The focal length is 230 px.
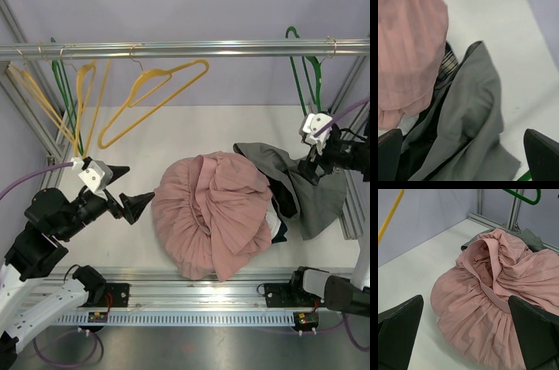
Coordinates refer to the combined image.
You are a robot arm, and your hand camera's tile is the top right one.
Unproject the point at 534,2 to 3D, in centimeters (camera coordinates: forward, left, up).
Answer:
(69.1, -19.8, 26.3)

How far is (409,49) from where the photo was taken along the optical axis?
0.253m

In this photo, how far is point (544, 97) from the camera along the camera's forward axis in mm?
656

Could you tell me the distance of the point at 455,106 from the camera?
1.189 feet

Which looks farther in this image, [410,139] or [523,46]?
[523,46]

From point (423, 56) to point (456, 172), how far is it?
21.0 centimetres

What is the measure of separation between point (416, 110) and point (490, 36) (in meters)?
0.392

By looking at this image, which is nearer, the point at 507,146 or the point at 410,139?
the point at 410,139

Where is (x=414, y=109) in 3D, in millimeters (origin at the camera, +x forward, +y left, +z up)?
(293, 70, -25)

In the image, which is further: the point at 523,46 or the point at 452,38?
the point at 523,46

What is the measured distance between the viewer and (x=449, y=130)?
352 mm

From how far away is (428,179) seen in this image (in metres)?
0.379

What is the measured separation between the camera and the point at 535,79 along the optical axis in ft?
2.152

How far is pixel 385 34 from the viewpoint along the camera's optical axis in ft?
0.778

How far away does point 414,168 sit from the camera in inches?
13.84

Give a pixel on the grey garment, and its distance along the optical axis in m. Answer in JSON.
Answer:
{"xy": [463, 134], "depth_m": 0.378}

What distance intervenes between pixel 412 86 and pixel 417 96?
0.059ft

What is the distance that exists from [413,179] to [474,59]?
229 millimetres
